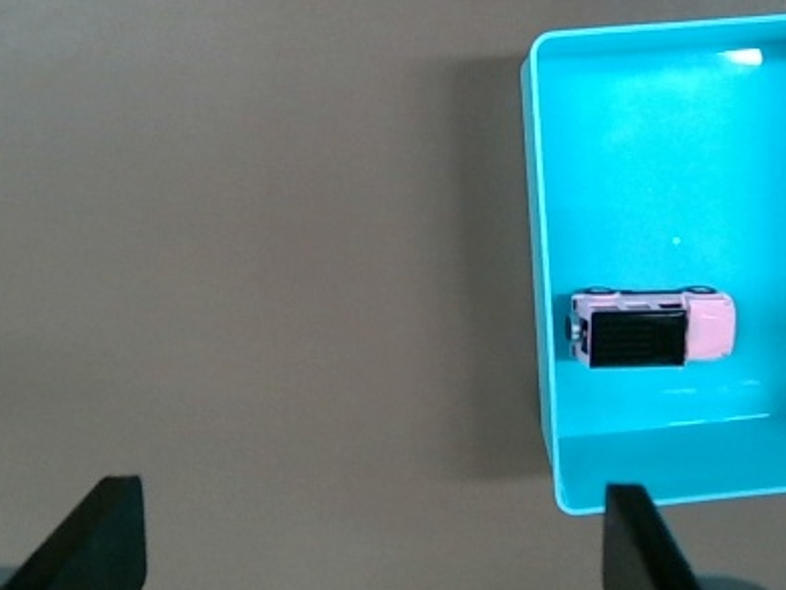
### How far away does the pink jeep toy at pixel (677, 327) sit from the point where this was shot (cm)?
About 56.6 cm.

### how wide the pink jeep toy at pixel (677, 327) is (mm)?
Something like 53 mm.

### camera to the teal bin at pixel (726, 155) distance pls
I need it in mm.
The teal bin at pixel (726, 155) sits about 601 mm away.

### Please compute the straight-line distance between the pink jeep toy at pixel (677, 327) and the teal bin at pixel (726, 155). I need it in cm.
About 14.0 cm.

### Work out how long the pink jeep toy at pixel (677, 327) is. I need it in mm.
I'd guess 126 mm.

